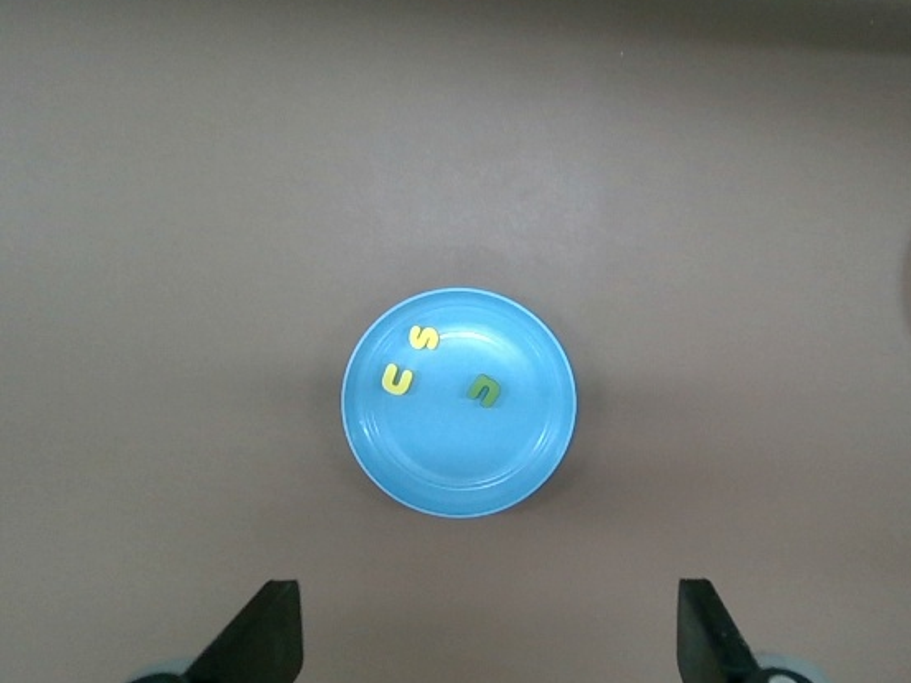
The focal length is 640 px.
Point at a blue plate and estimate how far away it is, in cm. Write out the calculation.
Pixel: (458, 400)
Edge pixels: (343, 403), (575, 403)
Apparent size = 575 - 343 = 232 px
Actual size ~ 19.7 cm
Distance = focal length * actual size / apparent size = 640 * 19.7 / 232 = 54.3 cm
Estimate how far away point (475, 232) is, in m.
0.550
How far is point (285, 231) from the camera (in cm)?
54.1
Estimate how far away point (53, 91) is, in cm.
51.9
